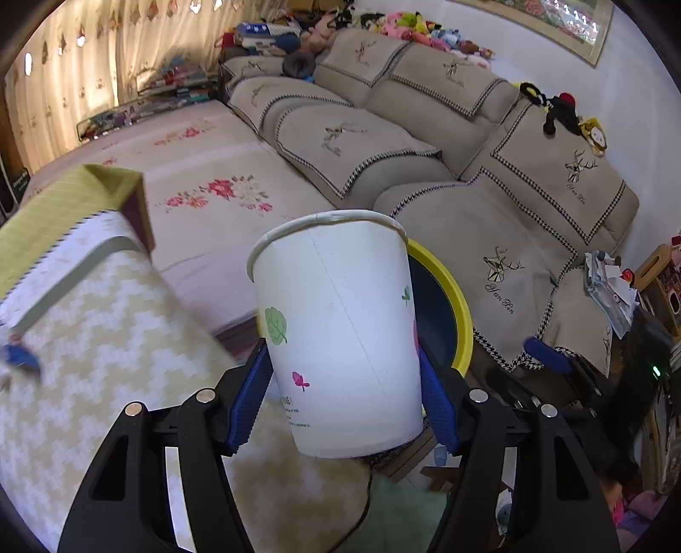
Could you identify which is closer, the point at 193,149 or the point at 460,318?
the point at 460,318

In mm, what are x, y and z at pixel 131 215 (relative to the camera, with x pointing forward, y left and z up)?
(342, 360, 113)

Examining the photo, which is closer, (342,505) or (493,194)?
(342,505)

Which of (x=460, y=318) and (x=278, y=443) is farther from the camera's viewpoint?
(x=460, y=318)

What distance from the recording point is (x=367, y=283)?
90 mm

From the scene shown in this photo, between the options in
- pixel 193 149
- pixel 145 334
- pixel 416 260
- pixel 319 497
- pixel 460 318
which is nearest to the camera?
pixel 319 497

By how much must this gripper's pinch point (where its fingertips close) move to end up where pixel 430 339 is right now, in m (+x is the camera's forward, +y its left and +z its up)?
(0.204, -0.125, -0.044)

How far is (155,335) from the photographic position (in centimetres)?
14.8

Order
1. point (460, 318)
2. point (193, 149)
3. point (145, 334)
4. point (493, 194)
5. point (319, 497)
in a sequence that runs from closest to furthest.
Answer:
1. point (319, 497)
2. point (145, 334)
3. point (460, 318)
4. point (493, 194)
5. point (193, 149)

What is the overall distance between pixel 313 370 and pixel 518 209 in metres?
1.170

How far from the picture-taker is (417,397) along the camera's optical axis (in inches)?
3.62

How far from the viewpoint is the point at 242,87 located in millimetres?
1293

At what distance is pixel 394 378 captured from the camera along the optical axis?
0.287 feet

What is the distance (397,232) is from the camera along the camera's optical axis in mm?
105

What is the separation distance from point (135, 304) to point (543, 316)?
2.940ft

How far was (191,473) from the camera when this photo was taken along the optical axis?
4.3cm

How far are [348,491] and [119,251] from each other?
262 mm

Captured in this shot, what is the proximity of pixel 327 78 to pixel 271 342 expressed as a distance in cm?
197.2

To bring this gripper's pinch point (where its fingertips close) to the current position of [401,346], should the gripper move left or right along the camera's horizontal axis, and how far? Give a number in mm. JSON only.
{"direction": "right", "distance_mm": 23}

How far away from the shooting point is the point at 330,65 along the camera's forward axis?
55.00 inches

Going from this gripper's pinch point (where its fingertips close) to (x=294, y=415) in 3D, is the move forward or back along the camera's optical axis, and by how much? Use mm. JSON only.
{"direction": "back", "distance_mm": 40}

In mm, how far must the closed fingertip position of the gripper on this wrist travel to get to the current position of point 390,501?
144

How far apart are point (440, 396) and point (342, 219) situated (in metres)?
0.070

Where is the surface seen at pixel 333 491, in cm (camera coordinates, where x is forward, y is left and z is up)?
(12.5, 0.3, -13.2)

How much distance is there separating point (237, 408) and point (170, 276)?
84.3 cm

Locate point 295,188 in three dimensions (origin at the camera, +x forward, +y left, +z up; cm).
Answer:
(111.4, 19.4, 41.0)

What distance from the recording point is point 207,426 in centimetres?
6.1
